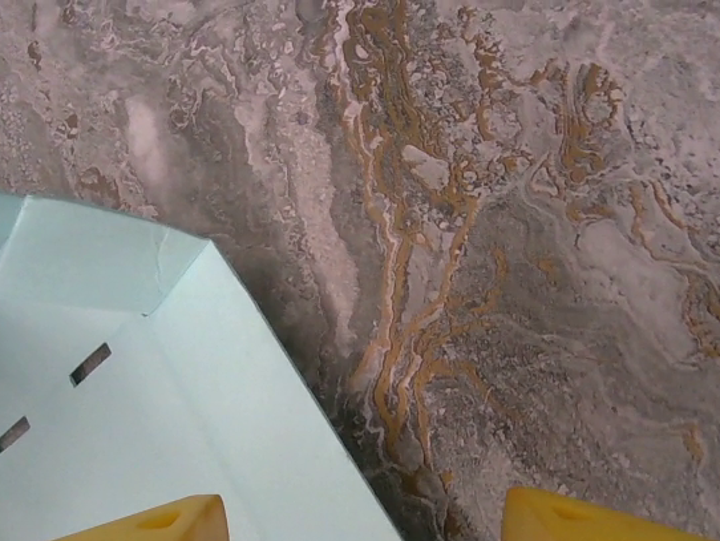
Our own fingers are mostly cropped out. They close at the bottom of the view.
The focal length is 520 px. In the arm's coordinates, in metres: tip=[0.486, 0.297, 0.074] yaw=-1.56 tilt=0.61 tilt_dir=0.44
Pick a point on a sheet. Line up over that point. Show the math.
Sheet: pixel (199, 440)
Going straight down, the gripper lands at: (416, 466)
Offset right in the picture ≈ -0.064 m
Offset up in the picture ≈ 0.007 m
Picture right, in the arm's axes = (cos(yaw), sin(yaw)) = (cos(-1.56), sin(-1.56)) = (0.011, -1.000)
Picture up, in the arm's axes = (-sin(yaw), cos(yaw)) = (1.000, 0.011)
Move = offset right · picture right + offset up · picture up = -0.064 · (0.011, -1.000) + 0.007 · (1.000, 0.011) = (0.006, 0.064) m
New position = tip + move = (0.486, 0.297) + (0.006, 0.064) = (0.492, 0.361) m
Distance to move = √(0.006² + 0.064²) = 0.064 m
Lined up before the move (within 0.02 m)? 0.064 ≥ 0.02, so no
